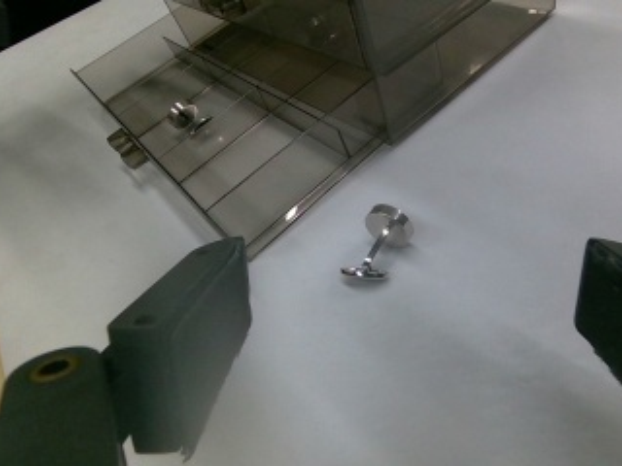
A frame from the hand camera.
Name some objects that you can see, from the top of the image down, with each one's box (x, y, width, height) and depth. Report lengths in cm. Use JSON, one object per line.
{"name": "transparent plastic drawer box", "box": [74, 0, 480, 256], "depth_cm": 24.9}
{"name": "silver metal cufflink", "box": [167, 101, 45, 35], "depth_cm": 24.7}
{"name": "silver metal cufflink", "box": [340, 204, 74, 76], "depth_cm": 15.3}

